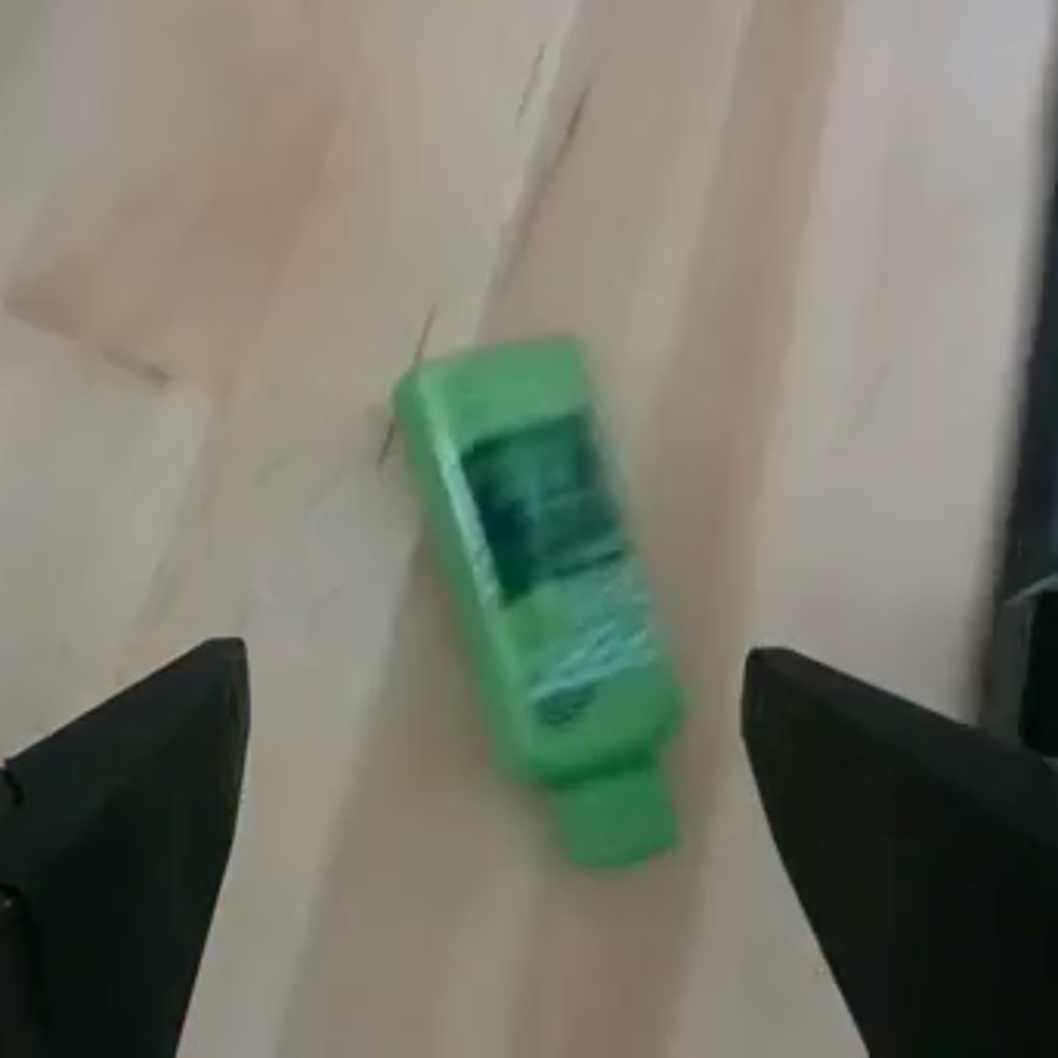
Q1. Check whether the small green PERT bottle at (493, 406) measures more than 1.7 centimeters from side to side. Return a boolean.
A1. true

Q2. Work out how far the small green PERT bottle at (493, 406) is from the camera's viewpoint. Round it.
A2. The range from the camera to the small green PERT bottle at (493, 406) is 0.18 meters.

